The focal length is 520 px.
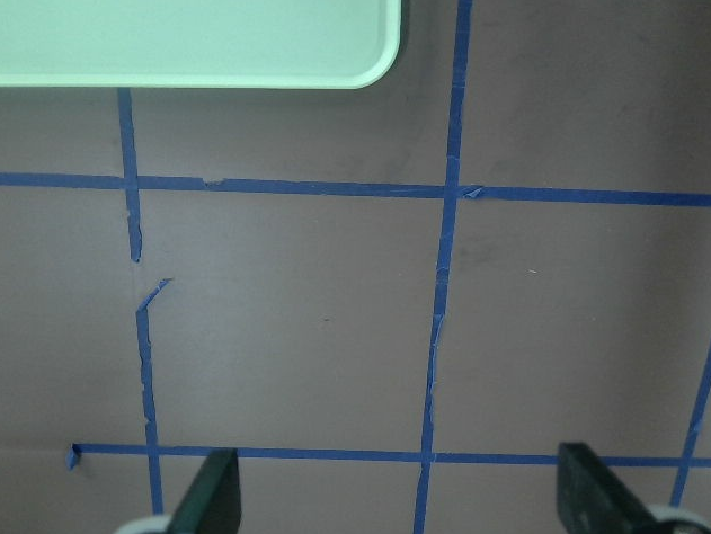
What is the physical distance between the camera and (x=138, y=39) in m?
0.36

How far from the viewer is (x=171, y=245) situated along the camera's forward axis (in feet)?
1.33

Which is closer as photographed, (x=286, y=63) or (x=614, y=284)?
(x=286, y=63)

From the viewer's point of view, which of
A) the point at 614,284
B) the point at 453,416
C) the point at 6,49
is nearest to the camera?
the point at 6,49

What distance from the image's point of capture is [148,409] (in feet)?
1.47

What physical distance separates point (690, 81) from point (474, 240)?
0.19m

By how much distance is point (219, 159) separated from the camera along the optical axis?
1.275ft

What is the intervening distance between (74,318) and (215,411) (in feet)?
0.45

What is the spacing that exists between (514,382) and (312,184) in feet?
0.78

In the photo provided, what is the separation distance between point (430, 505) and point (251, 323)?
0.24 meters

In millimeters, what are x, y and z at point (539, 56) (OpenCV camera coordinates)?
(130, -149, 371)

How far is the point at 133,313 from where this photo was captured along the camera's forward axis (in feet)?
1.39

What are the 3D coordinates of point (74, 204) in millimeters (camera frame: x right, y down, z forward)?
(-213, -48, 397)

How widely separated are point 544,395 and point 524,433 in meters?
0.04

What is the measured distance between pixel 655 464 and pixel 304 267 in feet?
1.19

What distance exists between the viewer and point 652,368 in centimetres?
44.1

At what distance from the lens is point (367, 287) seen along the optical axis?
41.8cm

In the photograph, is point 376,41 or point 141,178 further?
point 141,178

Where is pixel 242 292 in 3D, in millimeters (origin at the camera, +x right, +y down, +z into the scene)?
(-90, 20, 419)

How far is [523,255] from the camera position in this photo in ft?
1.35

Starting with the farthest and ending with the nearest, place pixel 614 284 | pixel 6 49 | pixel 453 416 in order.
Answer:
pixel 453 416 > pixel 614 284 > pixel 6 49

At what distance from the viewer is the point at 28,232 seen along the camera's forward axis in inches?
15.85

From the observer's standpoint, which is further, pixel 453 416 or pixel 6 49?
pixel 453 416
